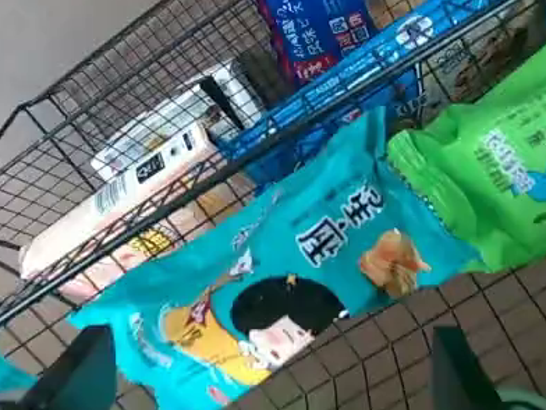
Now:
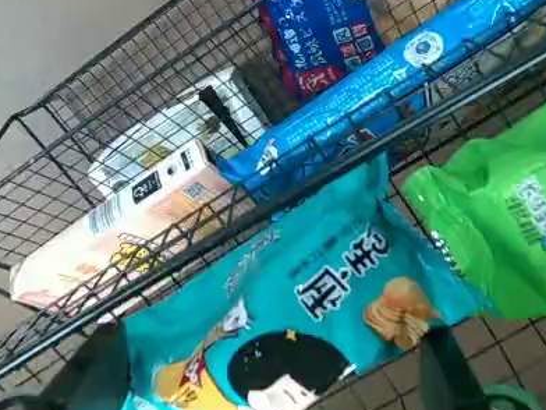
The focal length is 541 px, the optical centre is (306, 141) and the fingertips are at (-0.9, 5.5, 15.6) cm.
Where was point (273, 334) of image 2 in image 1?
[275, 278]
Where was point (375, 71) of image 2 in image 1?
[368, 54]
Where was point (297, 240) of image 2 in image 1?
[298, 194]
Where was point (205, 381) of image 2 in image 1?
[210, 321]
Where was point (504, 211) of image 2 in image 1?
[475, 162]
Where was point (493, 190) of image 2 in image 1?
[463, 143]
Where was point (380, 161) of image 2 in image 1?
[378, 124]
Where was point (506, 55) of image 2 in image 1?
[490, 36]
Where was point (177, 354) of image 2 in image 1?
[183, 301]
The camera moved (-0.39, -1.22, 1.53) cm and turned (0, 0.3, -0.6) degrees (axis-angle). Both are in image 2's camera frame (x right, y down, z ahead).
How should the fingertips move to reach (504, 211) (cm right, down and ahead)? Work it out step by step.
In image 1: (475, 162)
Lens distortion: small
Corrected for the turn = (475, 162) rotated by (0, -0.3, 0.6) degrees = (472, 164)
Disparity in y = 164 - 211 = -47 px
Pixels from centre = 164 - 141 = 23 px
Depth = (focal length * move down - pixels from centre * move ahead) / disparity = (541 * (-1.22) - 23 * 1.53) / (-47) = (-660.02 - 35.19) / (-47) = -695.21 / (-47) = 14.8 cm
Right of the camera = (x - centre x) * depth / focal length = (504 - 306) * 14.8 / 541 = 5.4 cm
Down from the camera = (y - centre y) * depth / focal length = (211 - 141) * 14.8 / 541 = 1.9 cm
Offset = (right, down, depth) - fingertips = (5.4, 1.9, 14.8) - (-0.9, 5.5, 15.6) = (6.3, -3.6, -0.8) cm
Between the fingers? no
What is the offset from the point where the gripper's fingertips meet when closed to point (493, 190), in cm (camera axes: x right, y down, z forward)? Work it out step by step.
In image 1: (463, 143)
Lens distortion: small
Corrected for the turn = (463, 143) rotated by (0, -0.3, 0.6) degrees = (460, 145)
Disparity in y = 145 - 190 = -45 px
Pixels from centre = 145 - 141 = 4 px
Depth = (focal length * move down - pixels from centre * move ahead) / disparity = (541 * (-1.22) - 4 * 1.53) / (-45) = (-660.02 - 6.12) / (-45) = -666.14 / (-45) = 14.8 cm
Right of the camera = (x - centre x) * depth / focal length = (493 - 306) * 14.8 / 541 = 5.1 cm
Down from the camera = (y - centre y) * depth / focal length = (190 - 141) * 14.8 / 541 = 1.3 cm
Offset = (right, down, depth) - fingertips = (5.1, 1.3, 14.8) - (-0.9, 5.5, 15.6) = (6.0, -4.2, -0.8) cm
Between the fingers? no
